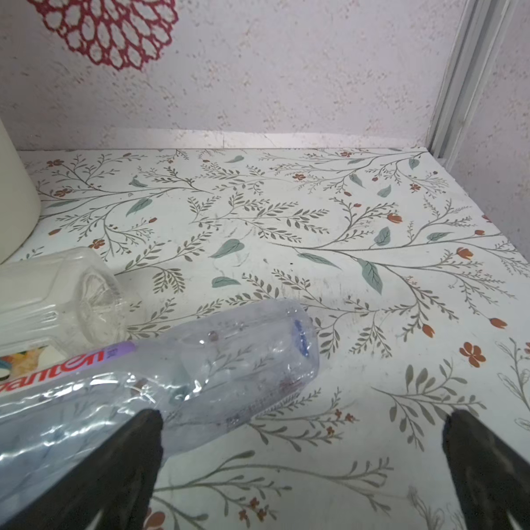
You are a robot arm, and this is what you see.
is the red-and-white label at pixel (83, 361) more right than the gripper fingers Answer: no
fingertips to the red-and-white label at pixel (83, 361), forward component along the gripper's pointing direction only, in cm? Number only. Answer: 4.0
